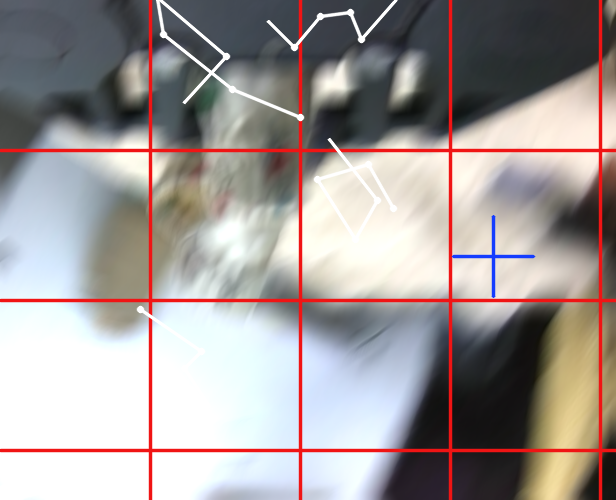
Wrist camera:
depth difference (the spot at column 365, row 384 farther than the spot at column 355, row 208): 6.5ft
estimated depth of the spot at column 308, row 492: 8.1ft
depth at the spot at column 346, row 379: 8.8ft
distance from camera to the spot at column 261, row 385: 7.6ft
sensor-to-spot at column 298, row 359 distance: 8.1ft
